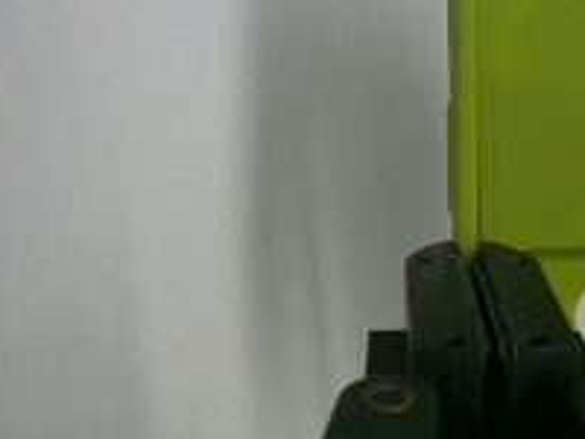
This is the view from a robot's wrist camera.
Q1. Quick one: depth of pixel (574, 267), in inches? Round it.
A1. around 4 inches

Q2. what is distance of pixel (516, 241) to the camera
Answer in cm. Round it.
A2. around 10 centimetres

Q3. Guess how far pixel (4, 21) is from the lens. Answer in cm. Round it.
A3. around 17 centimetres

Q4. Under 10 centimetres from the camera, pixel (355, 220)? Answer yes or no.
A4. no

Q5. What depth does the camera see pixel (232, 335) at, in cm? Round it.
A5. around 17 centimetres

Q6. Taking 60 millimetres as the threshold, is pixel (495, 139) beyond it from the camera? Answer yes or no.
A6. yes

